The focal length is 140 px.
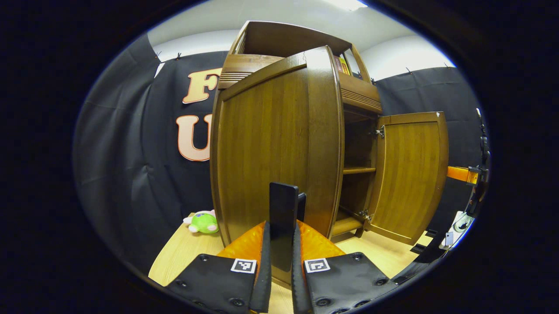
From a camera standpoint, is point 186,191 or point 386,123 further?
point 186,191

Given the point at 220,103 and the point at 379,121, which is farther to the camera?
the point at 379,121

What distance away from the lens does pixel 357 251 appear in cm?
38.2

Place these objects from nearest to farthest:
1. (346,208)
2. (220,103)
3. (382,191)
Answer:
(220,103) < (382,191) < (346,208)

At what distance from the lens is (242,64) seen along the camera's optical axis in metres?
0.292

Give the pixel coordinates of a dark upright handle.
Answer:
(283,205)

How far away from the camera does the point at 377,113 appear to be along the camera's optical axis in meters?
0.399

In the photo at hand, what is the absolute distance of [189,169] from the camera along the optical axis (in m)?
0.785

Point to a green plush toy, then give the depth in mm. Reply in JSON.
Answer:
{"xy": [202, 222], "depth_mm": 525}

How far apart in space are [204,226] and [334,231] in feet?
1.888

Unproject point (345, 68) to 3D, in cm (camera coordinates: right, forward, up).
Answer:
(38.0, 56.7, 58.0)

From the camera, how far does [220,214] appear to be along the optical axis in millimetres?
319

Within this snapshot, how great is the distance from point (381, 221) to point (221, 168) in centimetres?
60.2

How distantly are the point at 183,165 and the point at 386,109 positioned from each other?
1.870 metres

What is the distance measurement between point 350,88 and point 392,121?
0.211 metres

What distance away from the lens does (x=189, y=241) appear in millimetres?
434

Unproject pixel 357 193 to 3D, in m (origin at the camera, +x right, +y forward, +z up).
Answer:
(0.358, 0.549, -0.180)

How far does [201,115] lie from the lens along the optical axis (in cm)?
75.7

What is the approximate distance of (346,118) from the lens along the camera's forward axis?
0.506 m
